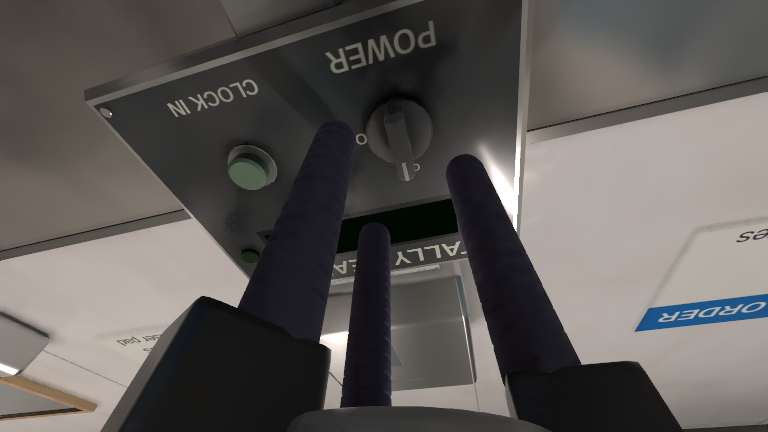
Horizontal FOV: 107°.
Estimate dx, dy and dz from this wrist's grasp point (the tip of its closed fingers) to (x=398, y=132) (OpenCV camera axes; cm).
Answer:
(0.4, -2.4, 0.6)

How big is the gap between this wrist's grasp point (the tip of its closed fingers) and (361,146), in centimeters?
5.4

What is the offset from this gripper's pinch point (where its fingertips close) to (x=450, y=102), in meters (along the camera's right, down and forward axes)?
(0.035, -0.047, 0.026)

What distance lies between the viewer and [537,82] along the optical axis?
33.5 cm

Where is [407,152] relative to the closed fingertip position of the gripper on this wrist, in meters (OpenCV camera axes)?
(0.009, -0.016, 0.015)

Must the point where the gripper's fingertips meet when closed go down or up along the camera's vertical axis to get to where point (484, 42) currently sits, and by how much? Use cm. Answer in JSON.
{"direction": "up", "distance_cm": 7.0}

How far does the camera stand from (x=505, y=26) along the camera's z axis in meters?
0.141

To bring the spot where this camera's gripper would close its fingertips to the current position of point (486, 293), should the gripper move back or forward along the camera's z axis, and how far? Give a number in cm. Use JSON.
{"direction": "back", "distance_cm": 6.3}

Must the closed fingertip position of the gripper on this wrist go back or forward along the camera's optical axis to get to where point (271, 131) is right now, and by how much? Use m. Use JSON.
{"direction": "forward", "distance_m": 0.037}

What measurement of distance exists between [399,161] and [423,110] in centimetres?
3.3

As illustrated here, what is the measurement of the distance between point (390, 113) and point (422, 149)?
3.9 centimetres

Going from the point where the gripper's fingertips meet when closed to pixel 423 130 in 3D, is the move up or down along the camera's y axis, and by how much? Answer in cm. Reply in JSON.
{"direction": "up", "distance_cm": 3.2}

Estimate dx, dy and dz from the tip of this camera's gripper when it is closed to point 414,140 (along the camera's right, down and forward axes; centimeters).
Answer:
(1.5, -2.7, 3.2)

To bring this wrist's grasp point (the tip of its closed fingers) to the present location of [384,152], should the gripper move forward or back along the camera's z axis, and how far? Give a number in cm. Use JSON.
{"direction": "forward", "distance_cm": 3.8}

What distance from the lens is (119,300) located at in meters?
0.636

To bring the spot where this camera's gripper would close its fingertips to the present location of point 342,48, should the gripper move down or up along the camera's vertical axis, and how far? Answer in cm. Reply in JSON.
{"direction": "up", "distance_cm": 6.8}

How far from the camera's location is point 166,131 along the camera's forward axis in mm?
177

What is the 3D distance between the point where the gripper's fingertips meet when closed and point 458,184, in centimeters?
3.8

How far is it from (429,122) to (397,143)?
0.096 feet

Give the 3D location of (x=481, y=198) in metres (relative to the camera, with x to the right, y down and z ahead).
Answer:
(0.034, -0.006, 0.100)
